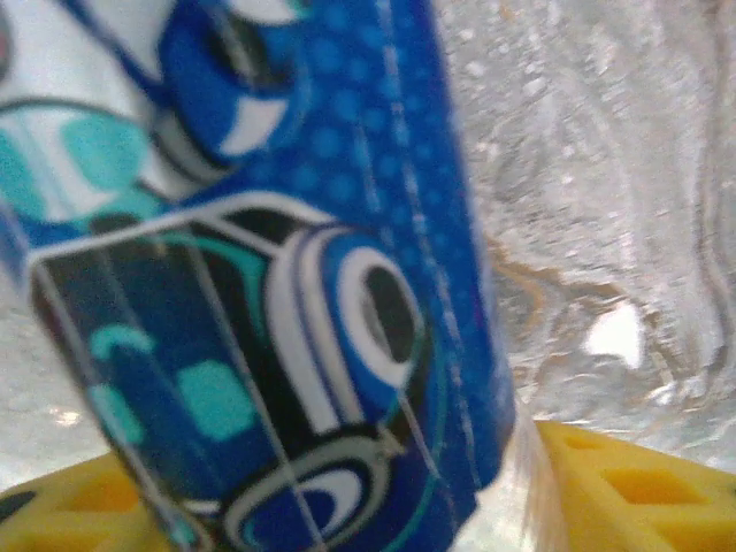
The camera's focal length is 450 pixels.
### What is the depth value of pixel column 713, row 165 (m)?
About 0.125 m.

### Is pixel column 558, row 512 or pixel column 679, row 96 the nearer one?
Pixel column 558, row 512.

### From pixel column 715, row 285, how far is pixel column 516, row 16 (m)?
About 0.098 m.

